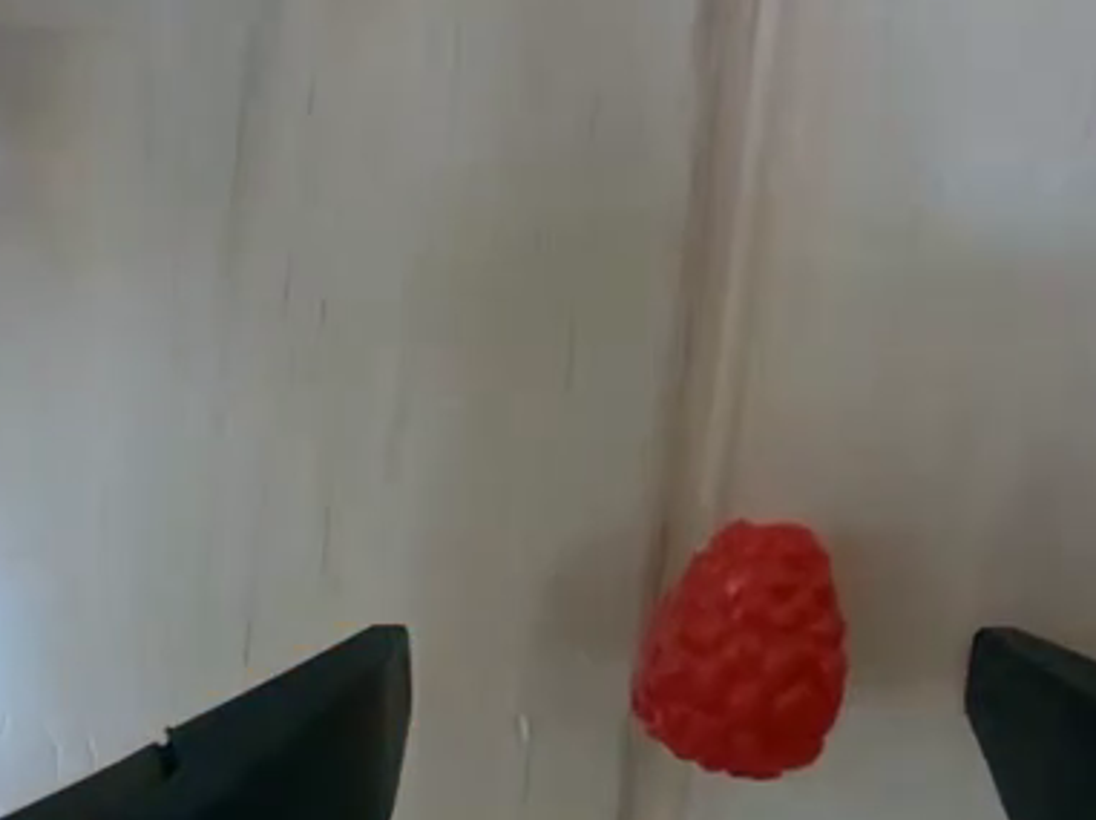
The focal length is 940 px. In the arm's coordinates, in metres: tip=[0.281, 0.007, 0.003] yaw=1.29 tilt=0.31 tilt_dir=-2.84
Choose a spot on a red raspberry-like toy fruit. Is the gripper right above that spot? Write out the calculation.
Red raspberry-like toy fruit: pixel (746, 645)
Going straight down, the gripper lands at: (698, 667)
Gap right in the picture ≈ 0.006 m
Gap up in the picture ≈ 0.006 m
Picture right, in the arm's axes = (cos(yaw), sin(yaw)) = (cos(1.29), sin(1.29)) = (0.277, 0.961)
Picture up, in the arm's axes = (-sin(yaw), cos(yaw)) = (-0.961, 0.277)
Move = gap right · picture right + gap up · picture up = 0.006 · (0.277, 0.961) + 0.006 · (-0.961, 0.277) = (-0.004, 0.007) m
Goal = tip + move = (0.281, 0.007) + (-0.004, 0.007) = (0.277, 0.014) m
Length of the move = √((-0.004)² + 0.007²) = 0.008 m
Lined up (within 0.02 m)? 0.008 < 0.02, so yes
